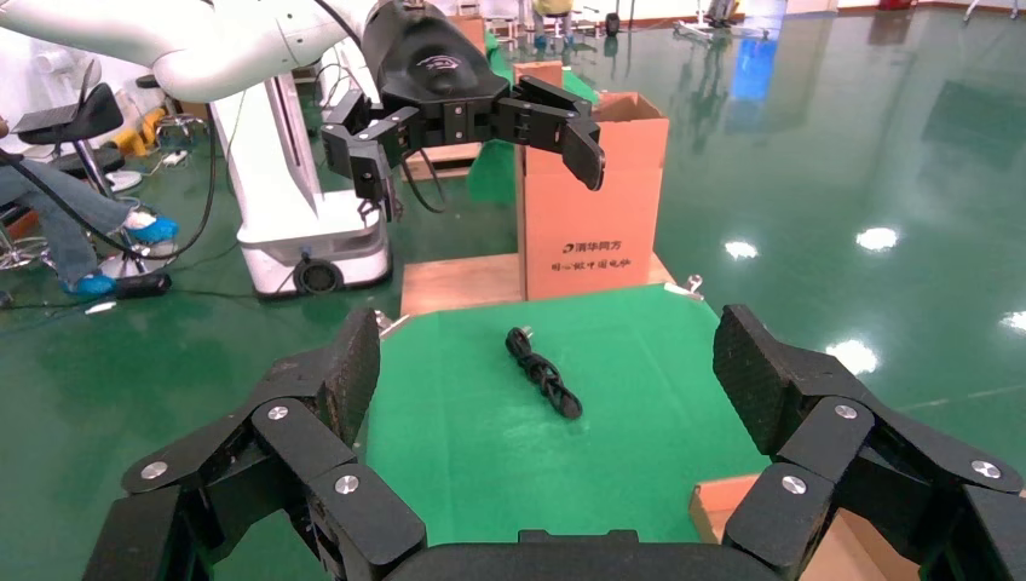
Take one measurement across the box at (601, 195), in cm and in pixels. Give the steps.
Real size ≈ 43.9 cm
Endpoints: (518, 197), (659, 194)
Size in pixels = √((659 - 518)² + (197 - 194)²) = 141 px
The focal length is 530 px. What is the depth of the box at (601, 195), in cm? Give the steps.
Distance from the camera = focal length · real size / size in pixels = 530 · 43.9 / 141 = 165.0 cm
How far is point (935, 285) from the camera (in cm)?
224.7
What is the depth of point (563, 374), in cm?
83.9
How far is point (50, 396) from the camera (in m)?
2.016
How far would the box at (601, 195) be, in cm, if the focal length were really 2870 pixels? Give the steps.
Distance from the camera = focal length · real size / size in pixels = 2870 · 43.9 / 141 = 893.6 cm
